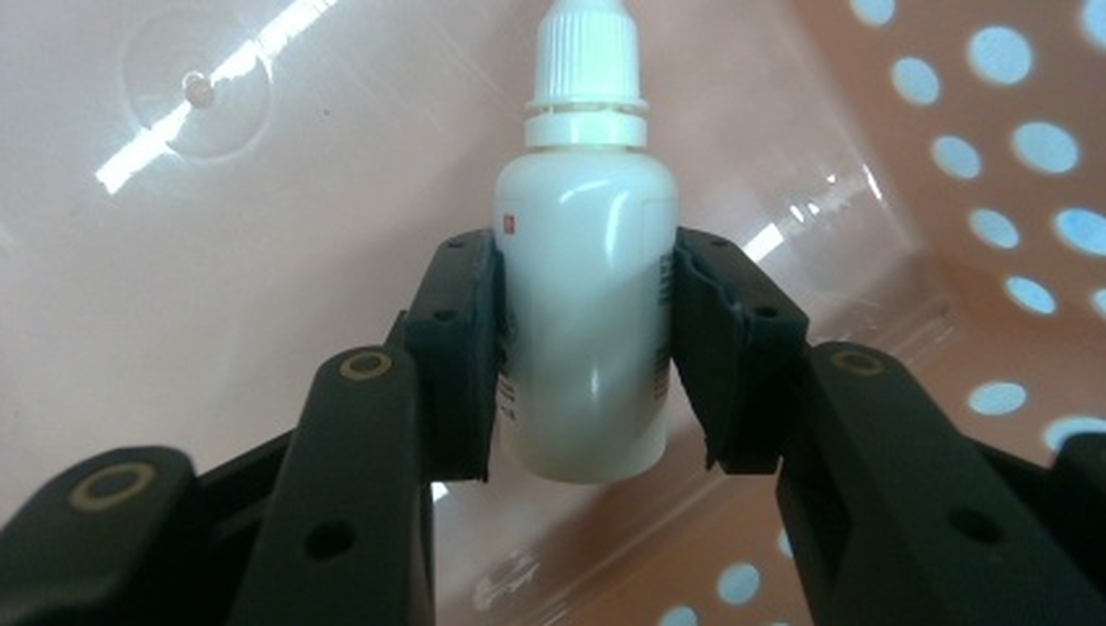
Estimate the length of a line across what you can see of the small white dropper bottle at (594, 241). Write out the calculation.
Real span ≈ 3.1 cm
Edge pixels: (496, 241), (671, 241)
Span in the image = 671 − 496 = 175 px
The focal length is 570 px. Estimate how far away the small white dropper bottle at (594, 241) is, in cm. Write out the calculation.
Distance = focal length × real span / span in the image = 570 × 3.1 / 175 = 10.1 cm
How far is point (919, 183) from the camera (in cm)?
10.6
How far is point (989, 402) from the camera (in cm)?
10.5
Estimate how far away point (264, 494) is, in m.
0.07
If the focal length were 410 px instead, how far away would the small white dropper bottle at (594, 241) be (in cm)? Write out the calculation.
Distance = focal length × real span / span in the image = 410 × 3.1 / 175 = 7.3 cm
